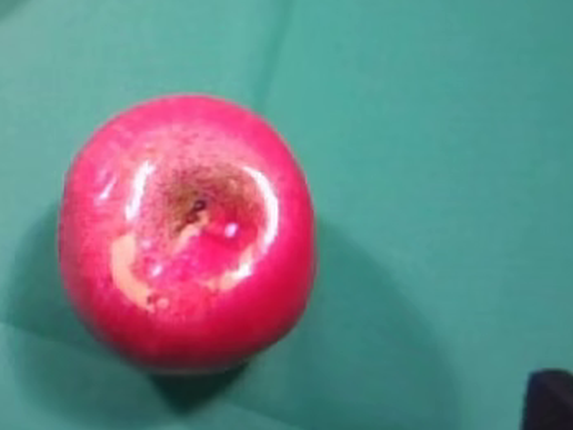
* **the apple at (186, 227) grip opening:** 6.9cm
